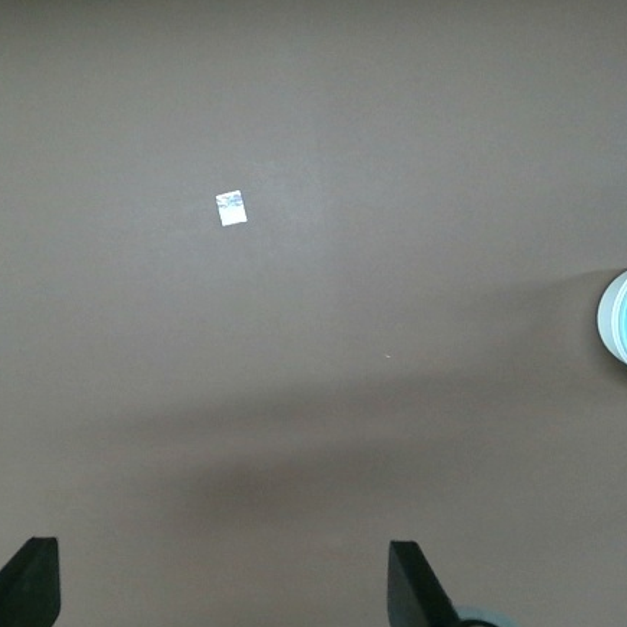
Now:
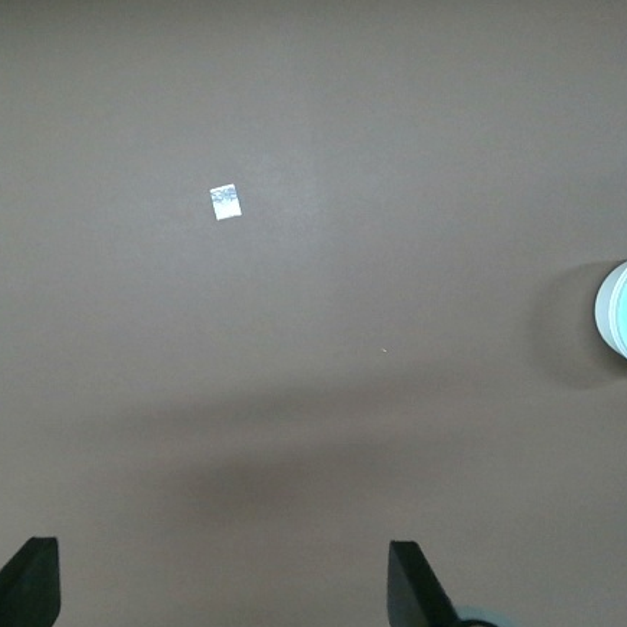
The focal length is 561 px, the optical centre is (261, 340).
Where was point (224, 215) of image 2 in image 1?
[229, 221]
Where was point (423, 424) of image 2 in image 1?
[426, 430]
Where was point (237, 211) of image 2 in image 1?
[242, 217]
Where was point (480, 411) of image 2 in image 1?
[483, 418]
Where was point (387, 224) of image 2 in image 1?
[391, 231]
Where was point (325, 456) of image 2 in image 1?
[328, 461]
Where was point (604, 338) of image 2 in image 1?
[607, 345]
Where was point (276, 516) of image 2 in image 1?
[279, 521]
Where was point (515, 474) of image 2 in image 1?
[517, 481]
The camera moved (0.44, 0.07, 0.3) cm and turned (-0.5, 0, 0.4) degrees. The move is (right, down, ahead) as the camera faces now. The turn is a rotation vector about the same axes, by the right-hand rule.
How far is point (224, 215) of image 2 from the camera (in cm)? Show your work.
In image 1: (229, 221)
Lens distortion: small
Corrected for the turn = (229, 221) rotated by (0.5, 0, -0.4) degrees = (228, 216)
Parallax in x = 228 - 224 = 4 px, too small to triangulate
Estimated depth: about 53.3 cm
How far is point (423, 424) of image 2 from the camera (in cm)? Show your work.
In image 1: (426, 430)
Lens distortion: small
Corrected for the turn = (426, 430) rotated by (0.5, 0, -0.4) degrees = (426, 424)
Parallax in x = 426 - 423 = 3 px, too small to triangulate
Estimated depth: about 55.1 cm
